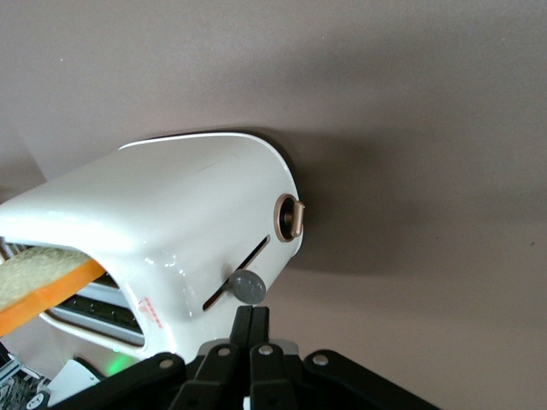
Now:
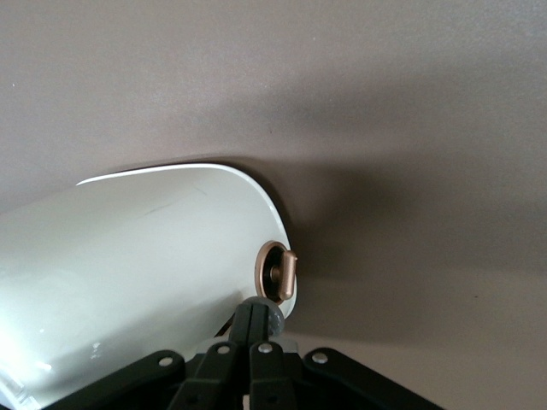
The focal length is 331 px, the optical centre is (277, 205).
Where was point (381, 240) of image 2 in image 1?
[369, 194]
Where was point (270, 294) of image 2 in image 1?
[284, 232]
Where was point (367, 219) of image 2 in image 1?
[360, 178]
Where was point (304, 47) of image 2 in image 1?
[315, 41]
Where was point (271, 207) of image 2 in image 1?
[285, 168]
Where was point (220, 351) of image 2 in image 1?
on the gripper
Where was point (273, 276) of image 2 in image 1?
[286, 219]
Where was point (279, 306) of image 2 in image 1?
[290, 243]
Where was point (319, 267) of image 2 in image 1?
[320, 215]
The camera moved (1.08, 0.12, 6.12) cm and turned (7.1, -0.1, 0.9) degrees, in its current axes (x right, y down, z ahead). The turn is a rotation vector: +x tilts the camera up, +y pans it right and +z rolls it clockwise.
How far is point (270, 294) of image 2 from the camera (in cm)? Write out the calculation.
In image 1: (284, 232)
Lens distortion: small
Corrected for the turn = (284, 232) rotated by (-7.1, 0.1, -0.9) degrees = (285, 274)
Shift in y = 274 - 294 = -20 px
Pixels from centre = 274 - 205 = 69 px
Depth = (focal length · move down - pixels from centre · move ahead) / shift = (331 · 0.12 - 69 · 6.12) / (-20) = (39.72 - 422.28) / (-20) = -382.56 / (-20) = 19.1 cm
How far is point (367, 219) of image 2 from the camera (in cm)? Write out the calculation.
In image 1: (360, 178)
Lens distortion: small
Corrected for the turn = (360, 178) rotated by (-7.1, 0.1, -0.9) degrees = (360, 218)
Shift in x = 360 - 367 = -7 px, too small to triangulate
Depth by eye ≈ 20.6 cm
